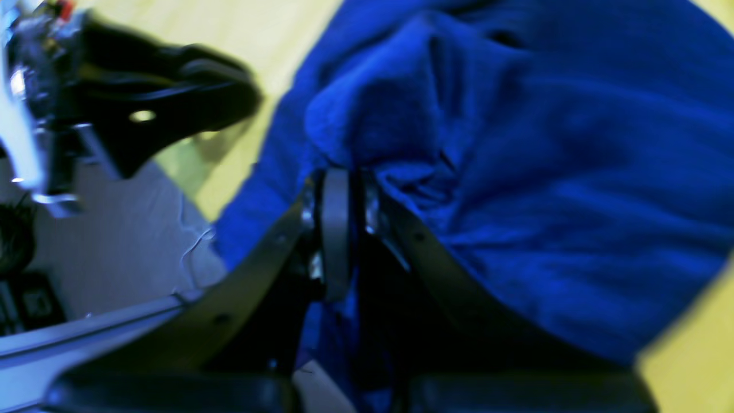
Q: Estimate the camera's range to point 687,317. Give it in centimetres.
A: 11.3
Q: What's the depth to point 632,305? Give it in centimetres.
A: 11.4
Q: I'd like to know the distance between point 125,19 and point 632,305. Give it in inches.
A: 14.2
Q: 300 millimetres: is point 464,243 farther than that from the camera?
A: No.
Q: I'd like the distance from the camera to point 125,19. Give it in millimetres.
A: 241
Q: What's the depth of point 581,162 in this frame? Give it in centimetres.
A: 12.1
